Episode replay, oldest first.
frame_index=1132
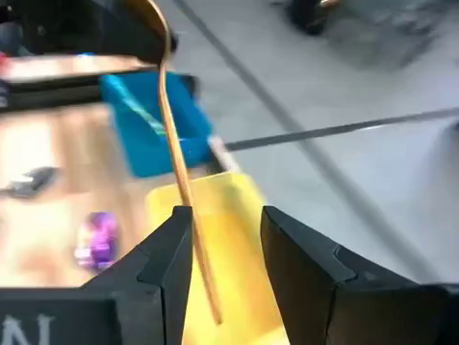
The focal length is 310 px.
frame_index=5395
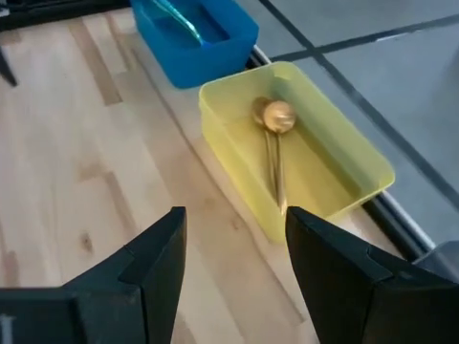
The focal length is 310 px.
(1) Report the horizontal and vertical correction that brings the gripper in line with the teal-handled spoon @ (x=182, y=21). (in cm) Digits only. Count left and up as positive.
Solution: [5.6, 9.8]
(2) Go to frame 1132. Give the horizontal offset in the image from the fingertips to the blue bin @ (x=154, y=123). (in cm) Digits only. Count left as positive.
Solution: 9.3
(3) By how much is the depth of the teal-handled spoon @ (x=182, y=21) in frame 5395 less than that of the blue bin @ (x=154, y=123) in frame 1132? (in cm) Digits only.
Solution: 7.3
